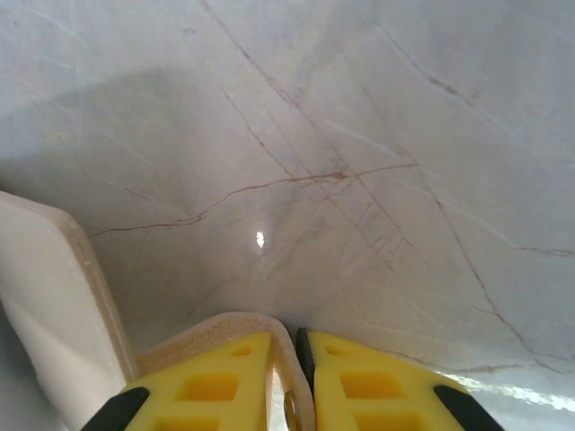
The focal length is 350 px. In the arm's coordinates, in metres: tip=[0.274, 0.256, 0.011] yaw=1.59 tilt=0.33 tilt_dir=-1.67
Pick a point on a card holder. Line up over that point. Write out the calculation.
Card holder: at (45, 287)
Spot straight below the gripper: (288, 349)
Gap right in the image ~ -0.062 m
Gap up in the image ~ 0.017 m
Image right, in the arm's axes = (cos(yaw), sin(yaw)) = (cos(1.59), sin(1.59)) = (-0.019, 1.000)
Image up, in the arm's axes = (-sin(yaw), cos(yaw)) = (-1.000, -0.019)
Move = gap right * image right + gap up * image up = -0.062 * (-0.019, 1.000) + 0.017 * (-1.000, -0.019) = (-0.016, -0.062) m
New position = tip + move = (0.274, 0.256) + (-0.016, -0.062) = (0.258, 0.194) m
Distance to move = sqrt((-0.016)**2 + (-0.062)**2) = 0.064 m
Lined up before the move (within 0.02 m)? 0.064 >= 0.02, so no
